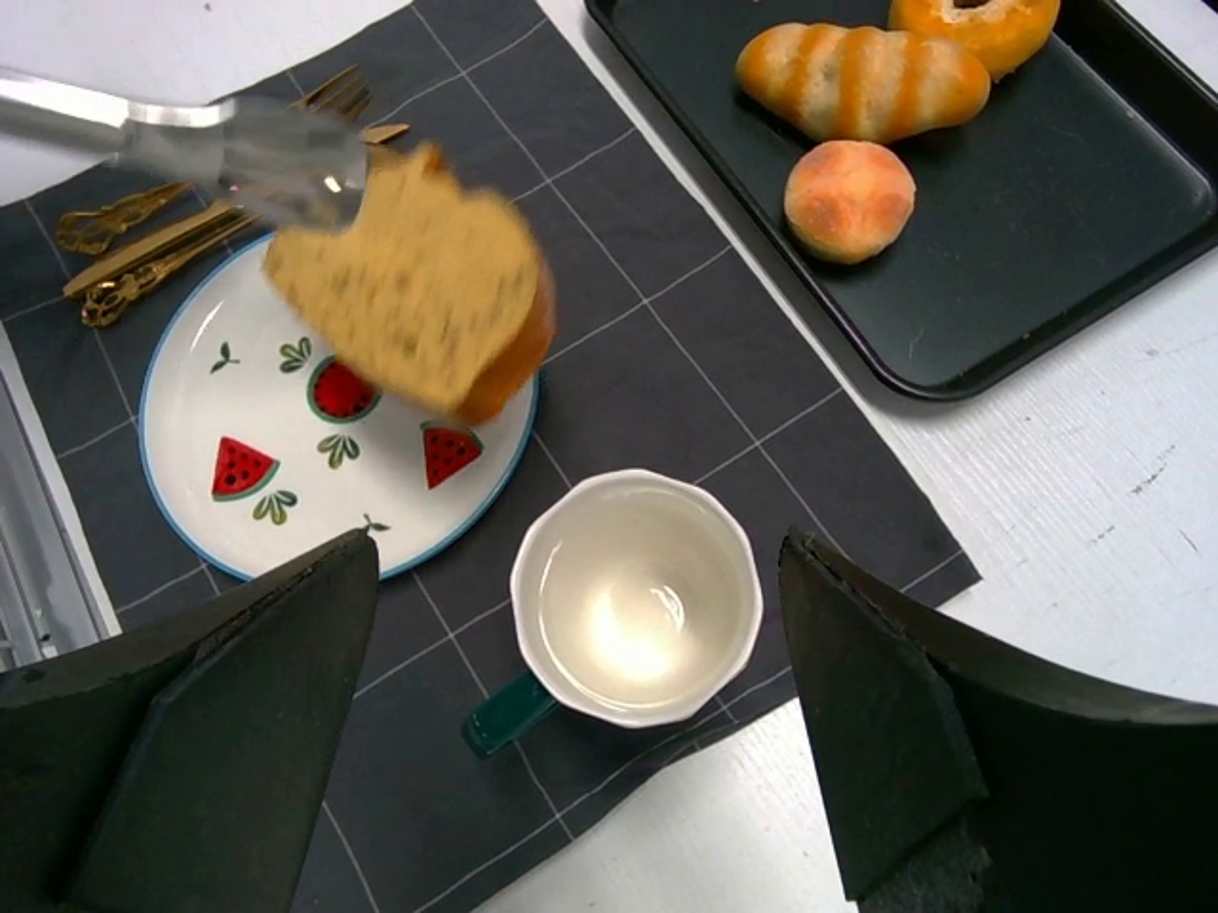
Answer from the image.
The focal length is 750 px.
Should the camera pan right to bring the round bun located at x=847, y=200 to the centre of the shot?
Yes
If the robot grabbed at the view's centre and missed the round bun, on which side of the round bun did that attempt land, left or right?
Left
